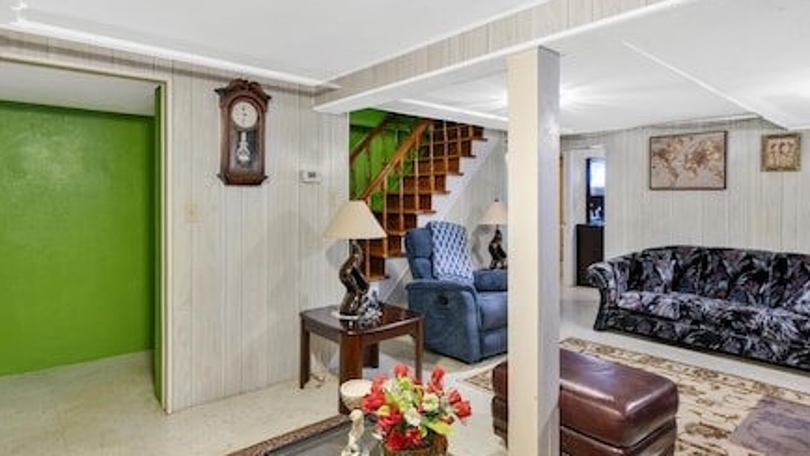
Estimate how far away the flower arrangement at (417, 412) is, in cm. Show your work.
Opposite edges: (362, 406), (471, 406)
True size ≈ 33.4 cm
Size in the image = 471 − 362 = 109 px
Focal length ≈ 480 px
Depth = focal length × true size / size in the image = 480 × 33.4 / 109 = 147.1 cm
